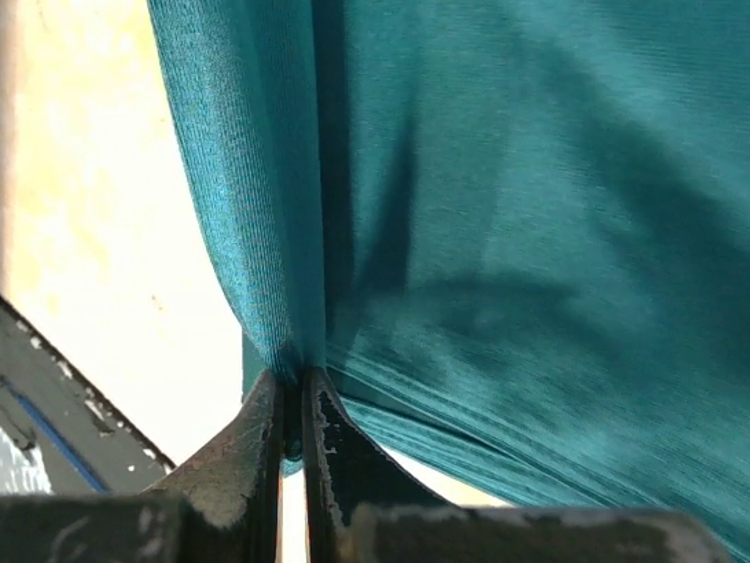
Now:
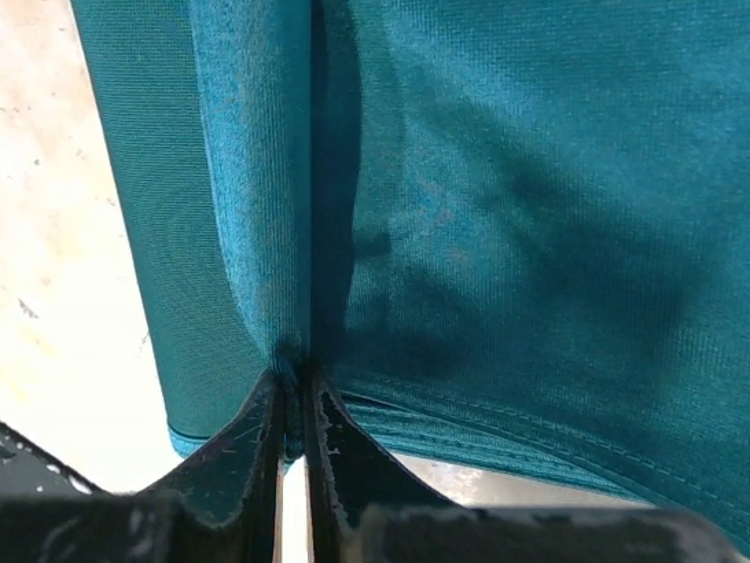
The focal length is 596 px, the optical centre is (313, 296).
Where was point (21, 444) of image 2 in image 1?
[121, 423]
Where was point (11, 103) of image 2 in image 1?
hidden
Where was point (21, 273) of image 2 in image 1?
[160, 269]
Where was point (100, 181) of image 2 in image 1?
hidden
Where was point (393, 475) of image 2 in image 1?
on the gripper
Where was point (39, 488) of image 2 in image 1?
[131, 466]
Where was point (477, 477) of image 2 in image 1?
out of view
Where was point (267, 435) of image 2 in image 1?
on the gripper
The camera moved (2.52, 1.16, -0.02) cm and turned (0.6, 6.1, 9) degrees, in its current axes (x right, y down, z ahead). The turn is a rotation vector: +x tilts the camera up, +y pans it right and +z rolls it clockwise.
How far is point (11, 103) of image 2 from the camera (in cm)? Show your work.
Match in image 1: hidden, so can't triangulate
Depth by eye ≈ 17.7 cm
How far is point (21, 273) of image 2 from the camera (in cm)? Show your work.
Match in image 1: (160, 269)
Lens distortion: small
Corrected for the turn = (160, 269) rotated by (-0.6, -6.1, -9) degrees = (89, 305)
Shift in x = 89 - 21 = 68 px
Pixels from centre = 89 - 313 = -224 px
Depth = (focal length · move right - pixels from centre · move ahead) / shift = (596 · 2.52 - (-224) · (-0.02)) / 68 = (1501.92 - 4.48) / 68 = 1497.44 / 68 = 22.0 cm
